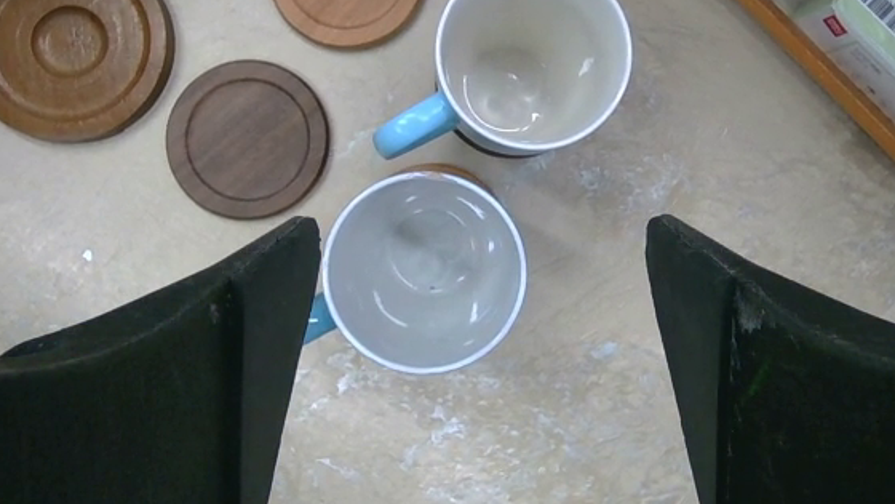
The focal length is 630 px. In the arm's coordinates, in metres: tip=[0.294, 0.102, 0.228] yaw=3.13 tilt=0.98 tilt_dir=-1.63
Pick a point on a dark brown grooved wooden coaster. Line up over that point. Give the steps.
Dark brown grooved wooden coaster: at (69, 36)
Where the gripper would land: (460, 220)
Offset right in the picture ≈ -0.217 m
Offset up in the picture ≈ 0.102 m
Picture right, in the arm's axes = (cos(yaw), sin(yaw)) = (cos(3.13), sin(3.13)) = (-1.000, 0.012)
Picture up, in the arm's axes = (-sin(yaw), cos(yaw)) = (-0.012, -1.000)
Move = offset right × picture right + offset up × picture up = -0.217 × (-1.000, 0.012) + 0.102 × (-0.012, -1.000) = (0.216, -0.105) m
New position = tip + move = (0.294, 0.102) + (0.216, -0.105) = (0.510, -0.003) m
Distance to move = √(0.216² + (-0.105)²) = 0.240 m
Lined up already (within 0.02 m)? 0.240 ≥ 0.02, so no
